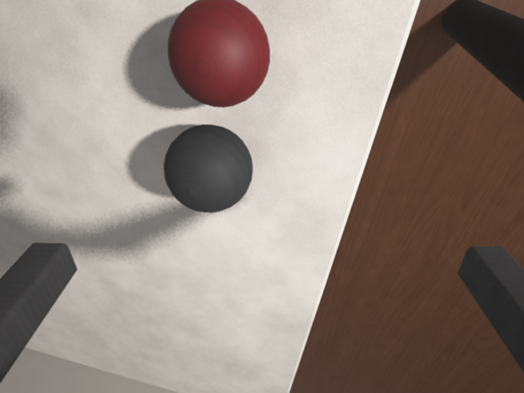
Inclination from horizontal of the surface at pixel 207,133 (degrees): 81
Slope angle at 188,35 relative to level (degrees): 36
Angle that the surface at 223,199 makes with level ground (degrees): 37
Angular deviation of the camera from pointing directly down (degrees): 38
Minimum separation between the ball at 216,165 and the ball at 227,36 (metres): 0.013
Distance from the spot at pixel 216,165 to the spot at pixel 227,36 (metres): 0.051
